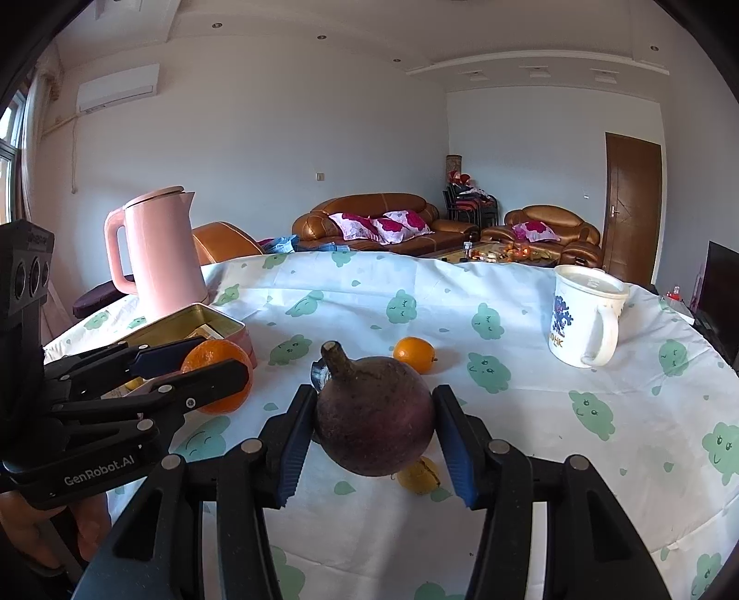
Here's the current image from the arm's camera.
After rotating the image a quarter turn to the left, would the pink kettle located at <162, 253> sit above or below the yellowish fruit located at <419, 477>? below
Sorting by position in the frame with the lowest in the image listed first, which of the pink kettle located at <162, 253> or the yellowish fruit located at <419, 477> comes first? the yellowish fruit
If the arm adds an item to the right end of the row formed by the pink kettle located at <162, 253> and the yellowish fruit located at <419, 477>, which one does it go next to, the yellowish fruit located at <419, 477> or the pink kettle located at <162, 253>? the yellowish fruit
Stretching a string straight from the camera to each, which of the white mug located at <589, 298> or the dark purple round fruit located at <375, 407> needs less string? the dark purple round fruit
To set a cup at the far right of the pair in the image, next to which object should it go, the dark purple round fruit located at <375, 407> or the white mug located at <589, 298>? the white mug
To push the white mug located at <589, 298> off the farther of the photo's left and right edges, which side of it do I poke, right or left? right
